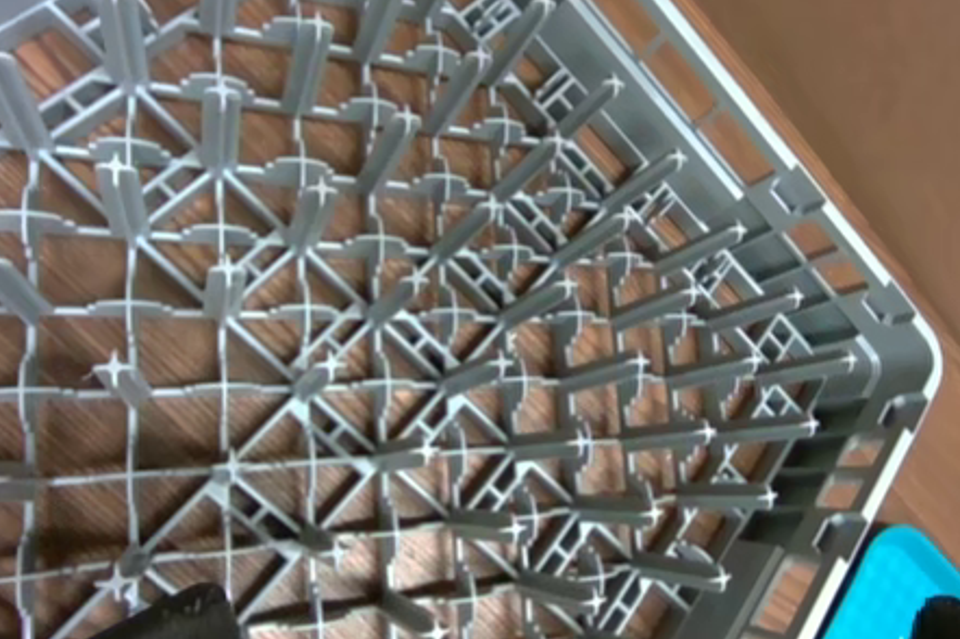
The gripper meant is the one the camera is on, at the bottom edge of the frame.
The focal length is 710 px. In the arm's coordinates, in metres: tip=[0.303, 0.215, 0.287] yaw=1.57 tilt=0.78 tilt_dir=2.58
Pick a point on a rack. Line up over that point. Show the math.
Rack: at (422, 353)
Where the gripper would land: (296, 534)
Offset right in the image ≈ 0.056 m
Offset up in the image ≈ 0.096 m
Image right, in the arm's axes = (cos(yaw), sin(yaw)) = (cos(1.57), sin(1.57)) = (0.001, 1.000)
Image up, in the arm's axes = (-sin(yaw), cos(yaw)) = (-1.000, 0.001)
Move = offset right · image right + offset up · image up = 0.056 · (0.001, 1.000) + 0.096 · (-1.000, 0.001) = (-0.096, 0.056) m
Target = tip + move = (0.303, 0.215) + (-0.096, 0.056) = (0.207, 0.271) m
Distance to move = √((-0.096)² + 0.056²) = 0.111 m
Lined up before moving (within 0.02 m)? 0.111 ≥ 0.02, so no
